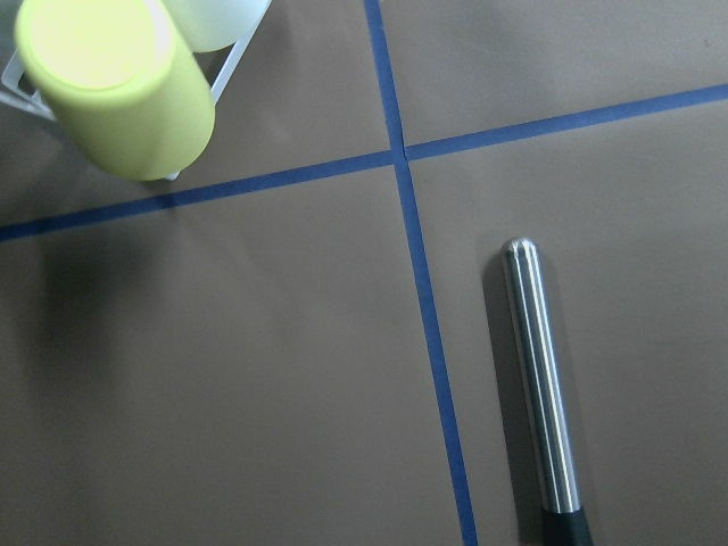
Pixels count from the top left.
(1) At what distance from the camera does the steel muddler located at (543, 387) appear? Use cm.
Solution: about 33.0 cm
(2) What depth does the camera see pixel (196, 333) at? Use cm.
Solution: about 35.6 cm
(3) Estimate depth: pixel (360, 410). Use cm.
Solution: about 35.3 cm
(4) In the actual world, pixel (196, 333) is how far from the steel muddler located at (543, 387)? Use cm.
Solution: about 22.8 cm
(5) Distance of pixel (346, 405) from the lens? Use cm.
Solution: about 35.3 cm
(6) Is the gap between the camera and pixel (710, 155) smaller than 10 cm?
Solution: no
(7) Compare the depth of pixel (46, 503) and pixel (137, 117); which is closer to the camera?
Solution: pixel (137, 117)
